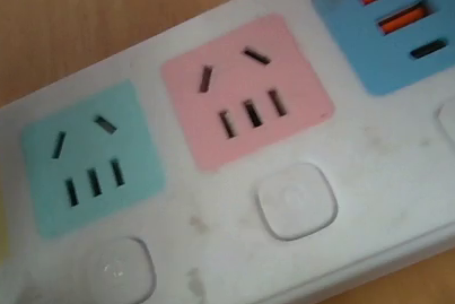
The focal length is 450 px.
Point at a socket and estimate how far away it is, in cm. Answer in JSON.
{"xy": [245, 90], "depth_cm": 10.7}
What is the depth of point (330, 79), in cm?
10.3
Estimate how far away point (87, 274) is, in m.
0.101
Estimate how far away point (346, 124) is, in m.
0.098
